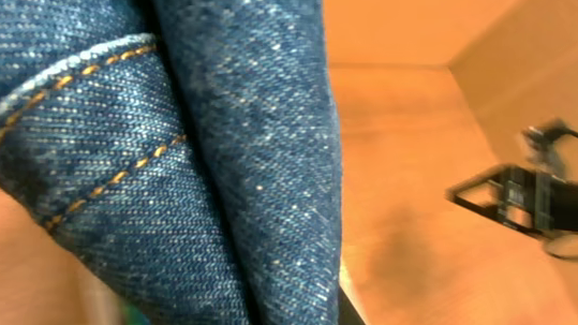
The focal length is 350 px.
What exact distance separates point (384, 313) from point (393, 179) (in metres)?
0.271

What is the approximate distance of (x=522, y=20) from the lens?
34.19 inches

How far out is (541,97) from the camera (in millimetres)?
868

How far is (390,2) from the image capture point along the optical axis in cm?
66.8

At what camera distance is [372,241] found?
2.142 feet

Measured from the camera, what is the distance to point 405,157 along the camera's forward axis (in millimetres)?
791

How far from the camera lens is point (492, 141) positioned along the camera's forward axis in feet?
3.188

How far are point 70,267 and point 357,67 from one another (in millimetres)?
704

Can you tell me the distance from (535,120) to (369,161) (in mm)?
490

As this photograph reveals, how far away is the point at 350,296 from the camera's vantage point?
0.586 metres

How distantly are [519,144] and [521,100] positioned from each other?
0.113 metres

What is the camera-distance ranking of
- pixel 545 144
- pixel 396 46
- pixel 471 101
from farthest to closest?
pixel 471 101 → pixel 396 46 → pixel 545 144

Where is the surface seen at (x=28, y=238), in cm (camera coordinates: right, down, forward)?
(-32.0, 9.4, 41.6)

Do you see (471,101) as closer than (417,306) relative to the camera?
No

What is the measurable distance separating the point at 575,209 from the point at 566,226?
0.81 inches

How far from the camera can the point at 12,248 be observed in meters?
0.405

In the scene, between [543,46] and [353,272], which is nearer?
[353,272]

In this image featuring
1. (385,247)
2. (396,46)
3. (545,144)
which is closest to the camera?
(545,144)

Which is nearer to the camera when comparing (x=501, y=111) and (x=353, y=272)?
(x=353, y=272)

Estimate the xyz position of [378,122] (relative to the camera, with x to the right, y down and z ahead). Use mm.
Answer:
(201, -90, 794)

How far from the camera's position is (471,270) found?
0.740 meters

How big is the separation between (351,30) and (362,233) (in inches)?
15.81

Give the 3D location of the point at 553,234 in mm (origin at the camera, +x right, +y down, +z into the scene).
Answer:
(298, 81, 395)
